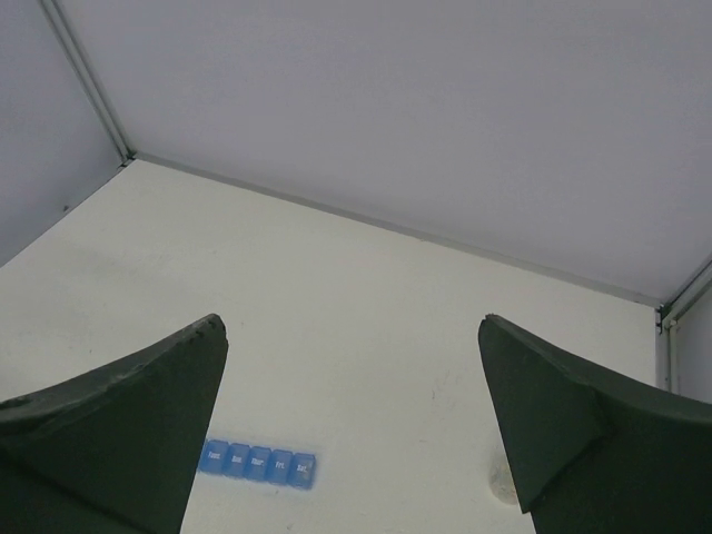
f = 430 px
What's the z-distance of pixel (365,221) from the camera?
About 85.4 cm

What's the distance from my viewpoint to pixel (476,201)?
About 74.4 cm

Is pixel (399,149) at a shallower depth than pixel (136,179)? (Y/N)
Y

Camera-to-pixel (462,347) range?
About 66.6 cm

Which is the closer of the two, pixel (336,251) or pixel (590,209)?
Pixel (590,209)

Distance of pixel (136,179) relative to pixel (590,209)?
About 90.4 cm

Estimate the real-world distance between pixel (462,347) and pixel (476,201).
About 25.3 cm

